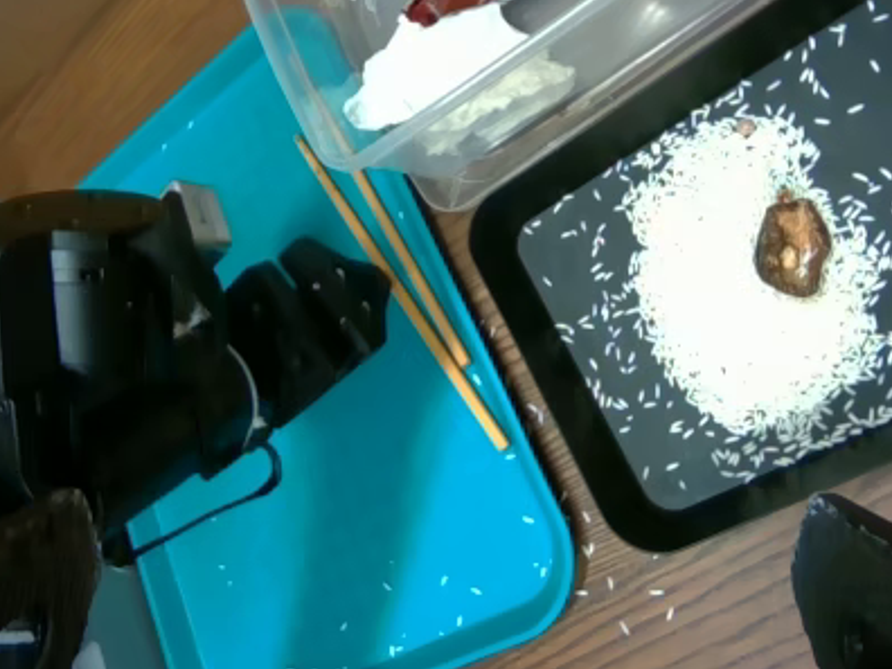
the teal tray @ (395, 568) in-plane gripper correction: Left: 2.8 cm; down: 26.2 cm
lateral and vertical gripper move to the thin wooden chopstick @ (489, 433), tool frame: Right: 2.4 cm; down: 17.7 cm
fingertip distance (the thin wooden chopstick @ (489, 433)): 30.6 cm
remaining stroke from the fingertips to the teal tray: 23.6 cm
